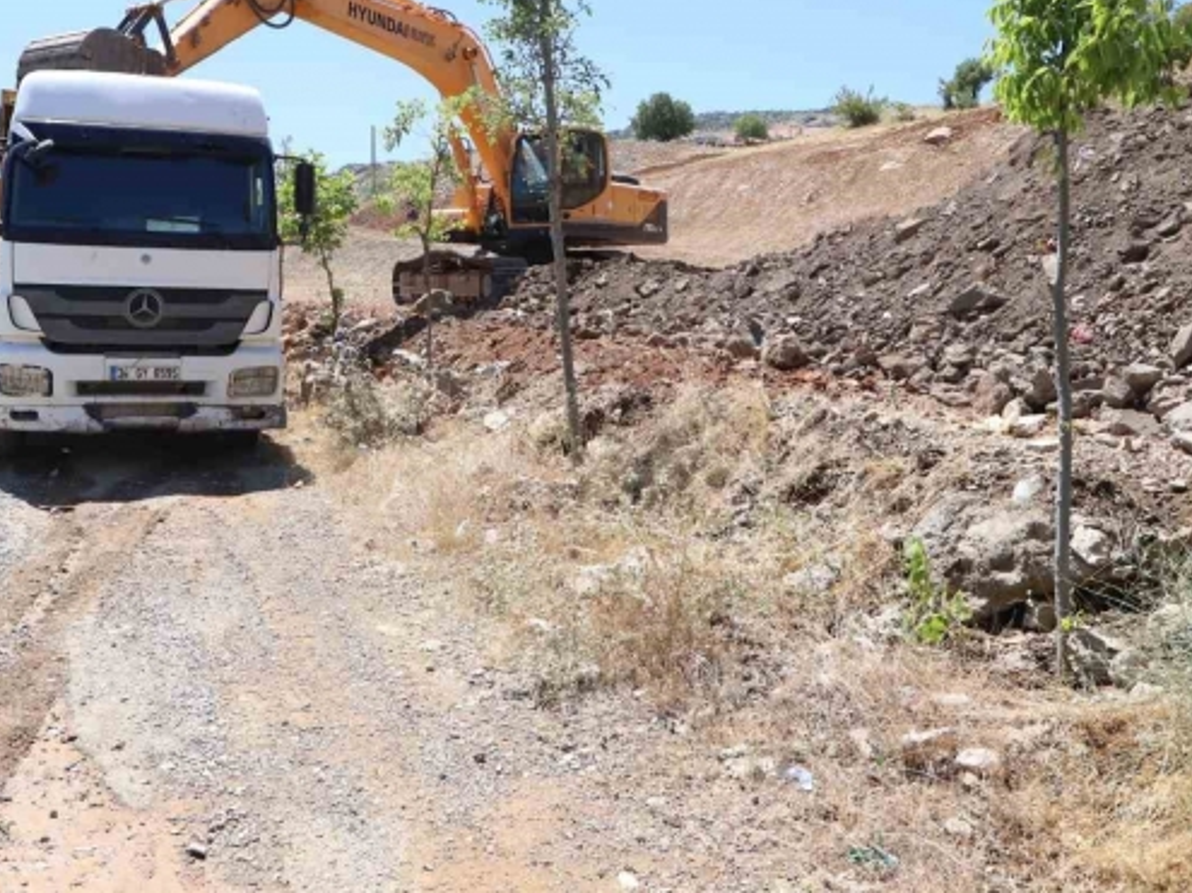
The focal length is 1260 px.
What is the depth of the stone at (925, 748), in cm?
471.9
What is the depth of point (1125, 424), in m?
7.88
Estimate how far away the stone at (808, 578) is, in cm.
653.1
